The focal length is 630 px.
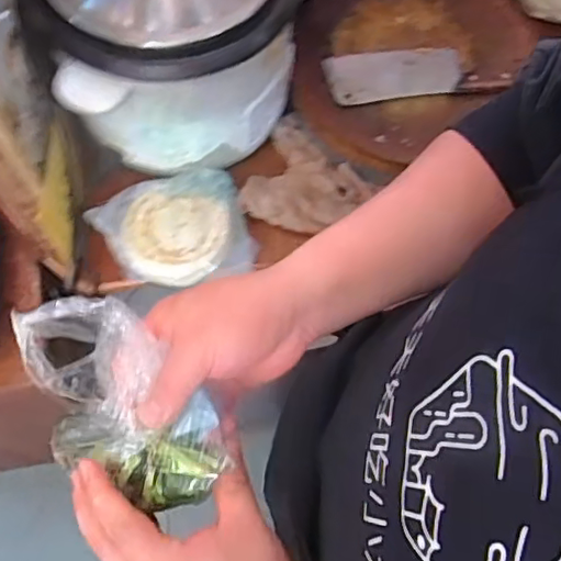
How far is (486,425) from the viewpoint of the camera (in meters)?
0.271

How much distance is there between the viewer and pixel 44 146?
0.640 meters

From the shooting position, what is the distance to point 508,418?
0.854 ft

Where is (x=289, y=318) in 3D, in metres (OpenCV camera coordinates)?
(0.006, 0.025, 0.408)

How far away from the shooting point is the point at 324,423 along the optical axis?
0.477 meters

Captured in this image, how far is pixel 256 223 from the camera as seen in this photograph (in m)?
0.760

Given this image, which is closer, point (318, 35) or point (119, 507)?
point (119, 507)

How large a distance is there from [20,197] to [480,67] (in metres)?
0.541

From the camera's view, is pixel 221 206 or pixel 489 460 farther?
pixel 221 206

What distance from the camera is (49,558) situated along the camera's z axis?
1.368 m

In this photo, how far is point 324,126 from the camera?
2.384ft

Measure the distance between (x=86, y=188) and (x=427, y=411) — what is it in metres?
0.561

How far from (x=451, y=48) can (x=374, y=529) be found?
0.625 meters

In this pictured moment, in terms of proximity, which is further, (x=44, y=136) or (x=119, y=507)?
(x=44, y=136)

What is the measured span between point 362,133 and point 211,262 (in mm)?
228

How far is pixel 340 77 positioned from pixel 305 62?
47 millimetres

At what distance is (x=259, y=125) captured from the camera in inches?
29.12

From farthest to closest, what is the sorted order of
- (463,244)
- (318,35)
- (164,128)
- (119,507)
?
(318,35) → (164,128) → (463,244) → (119,507)

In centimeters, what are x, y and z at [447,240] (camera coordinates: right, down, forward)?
(11.1, -2.6, 42.2)

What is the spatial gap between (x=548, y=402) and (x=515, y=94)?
0.900ft

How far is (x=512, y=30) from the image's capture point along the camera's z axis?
30.99 inches

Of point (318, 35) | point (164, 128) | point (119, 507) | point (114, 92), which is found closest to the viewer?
point (119, 507)

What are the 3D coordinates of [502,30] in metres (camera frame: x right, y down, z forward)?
(0.272, -0.307, 0.781)
